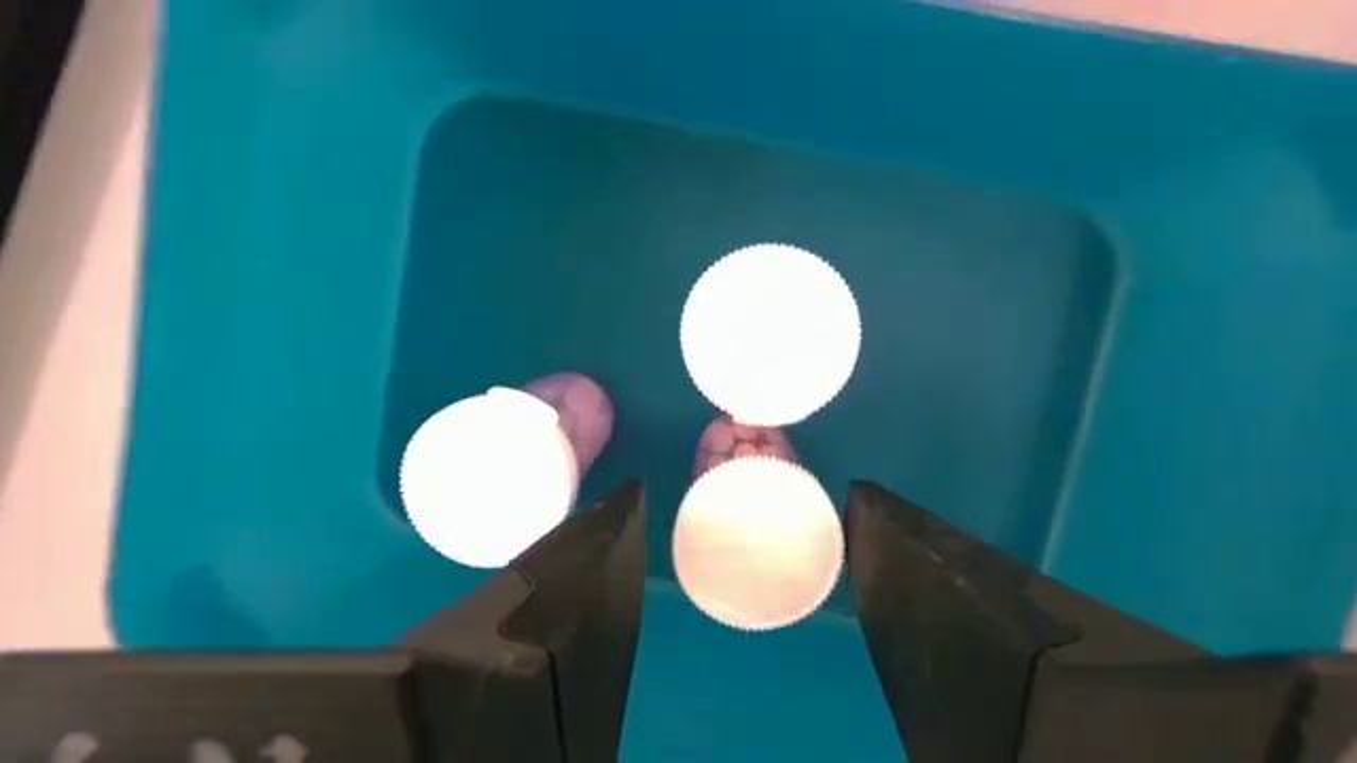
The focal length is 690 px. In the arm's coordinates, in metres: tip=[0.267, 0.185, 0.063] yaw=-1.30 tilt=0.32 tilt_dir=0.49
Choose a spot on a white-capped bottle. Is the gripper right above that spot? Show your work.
White-capped bottle: pixel (758, 543)
Spot straight below the gripper: (748, 507)
Offset right in the picture ≈ 0.002 m
Offset up in the picture ≈ -0.005 m
Picture right, in the arm's axes = (cos(yaw), sin(yaw)) = (cos(-1.30), sin(-1.30)) = (0.267, -0.964)
Picture up, in the arm's axes = (-sin(yaw), cos(yaw)) = (0.964, 0.267)
Move = offset right × picture right + offset up × picture up = 0.002 × (0.267, -0.964) + (-0.005) × (0.964, 0.267) = (-0.004, -0.003) m
New position = tip + move = (0.267, 0.185) + (-0.004, -0.003) = (0.263, 0.182) m
Distance to move = √((-0.004)² + (-0.003)²) = 0.005 m
Lined up (within 0.02 m)? 0.005 < 0.02, so yes
